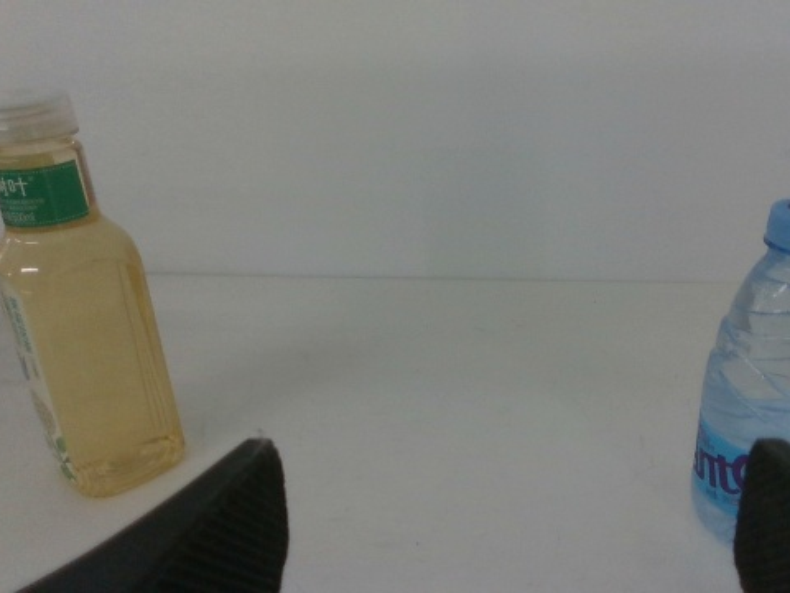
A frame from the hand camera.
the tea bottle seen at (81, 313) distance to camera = 13.9in
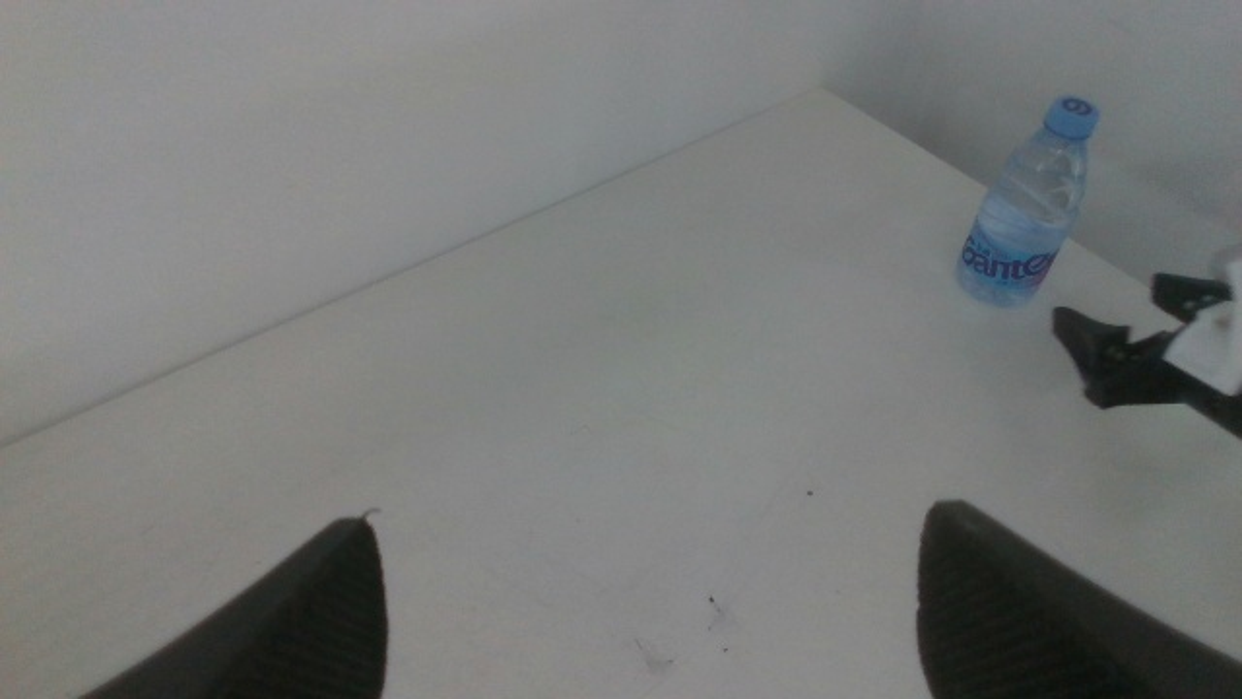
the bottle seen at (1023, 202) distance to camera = 24.3in
